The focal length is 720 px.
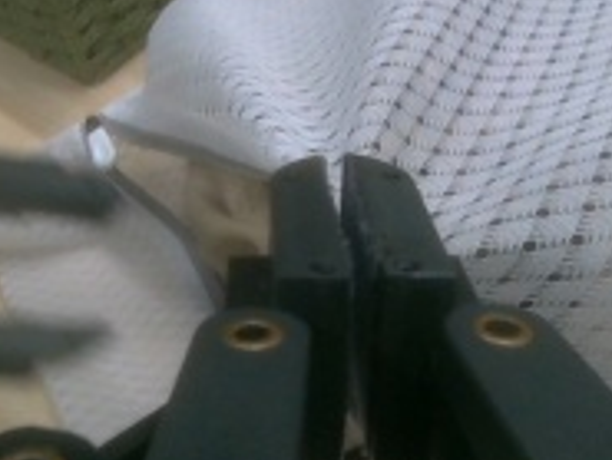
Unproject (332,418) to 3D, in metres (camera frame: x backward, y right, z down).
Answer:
(-0.080, 0.003, 0.020)

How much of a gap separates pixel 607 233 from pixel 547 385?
0.082 meters

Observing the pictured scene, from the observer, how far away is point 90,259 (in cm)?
29.1

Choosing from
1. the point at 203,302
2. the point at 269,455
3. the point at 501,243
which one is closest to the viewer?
the point at 269,455

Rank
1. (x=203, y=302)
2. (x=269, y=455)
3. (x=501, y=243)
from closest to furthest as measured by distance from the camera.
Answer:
1. (x=269, y=455)
2. (x=501, y=243)
3. (x=203, y=302)

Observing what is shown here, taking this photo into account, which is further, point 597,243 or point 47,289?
point 47,289

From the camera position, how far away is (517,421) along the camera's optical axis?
5.9 cm

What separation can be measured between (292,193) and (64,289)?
21.5 cm

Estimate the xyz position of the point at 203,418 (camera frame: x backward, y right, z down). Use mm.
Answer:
(-59, -8, 15)

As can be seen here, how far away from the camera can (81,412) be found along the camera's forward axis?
0.846ft

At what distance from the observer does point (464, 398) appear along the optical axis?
0.219 ft

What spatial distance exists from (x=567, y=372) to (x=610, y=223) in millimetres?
81

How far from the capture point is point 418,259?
7.8 centimetres

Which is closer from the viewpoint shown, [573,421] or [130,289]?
[573,421]

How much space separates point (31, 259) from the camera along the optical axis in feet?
0.960

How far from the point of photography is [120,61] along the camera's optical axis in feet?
1.167

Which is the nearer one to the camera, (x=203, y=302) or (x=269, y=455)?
(x=269, y=455)

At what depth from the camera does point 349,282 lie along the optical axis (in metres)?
0.078

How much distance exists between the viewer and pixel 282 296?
0.255ft

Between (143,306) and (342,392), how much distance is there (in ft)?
0.690

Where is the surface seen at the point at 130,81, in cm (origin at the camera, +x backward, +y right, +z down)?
(-35.2, -8.8, -7.5)

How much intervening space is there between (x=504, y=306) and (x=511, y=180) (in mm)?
72
